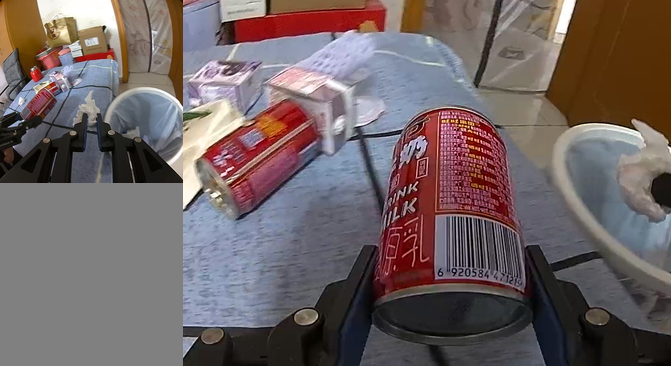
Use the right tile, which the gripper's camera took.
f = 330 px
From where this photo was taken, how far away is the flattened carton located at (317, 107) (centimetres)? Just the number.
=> 22.8
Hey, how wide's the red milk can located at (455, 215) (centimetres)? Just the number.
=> 4.4
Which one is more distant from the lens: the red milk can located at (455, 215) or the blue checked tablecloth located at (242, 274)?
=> blue checked tablecloth
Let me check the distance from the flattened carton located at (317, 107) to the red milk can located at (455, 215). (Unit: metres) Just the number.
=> 0.177
